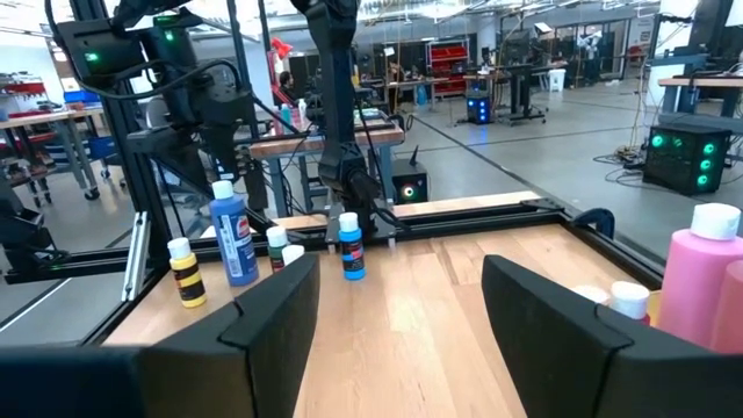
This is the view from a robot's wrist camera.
**Question:** Quick check: is the end effector to the left of the pink bottle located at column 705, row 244?
[1] Yes [2] No
**Answer:** 1

**Question:** Is the gap between the gripper fingertips and the white cap located at column 715, row 220 at most 10cm, measured in a straight line?
[1] No [2] Yes
**Answer:** 1

